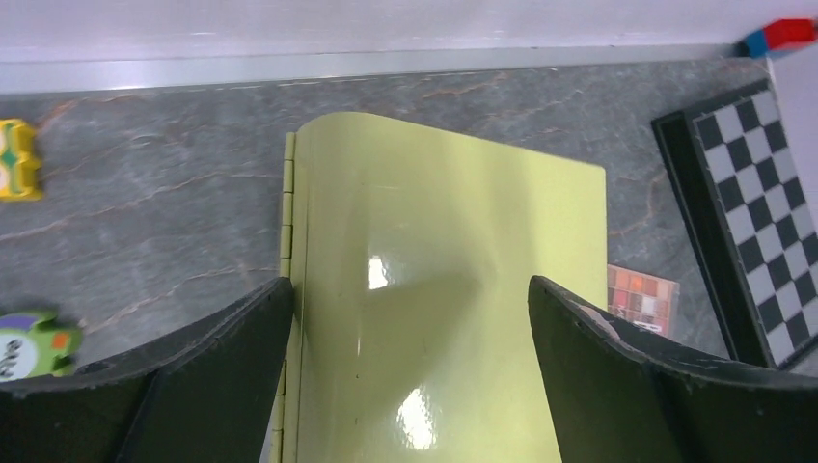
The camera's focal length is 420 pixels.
Were the eyeshadow palette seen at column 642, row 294 dragged directly away from the gripper, would it drift left or right in this view?
Answer:
right
Suppose something hits the eyeshadow palette on the side opposite the yellow owl block seen at column 18, row 159. Does the eyeshadow palette move left or right in the image?
Answer:
left
To centre the yellow owl block seen at column 18, row 159 in the photo, should the yellow owl block seen at column 18, row 159 be slid right or left, as seen from the camera?
Answer:
right
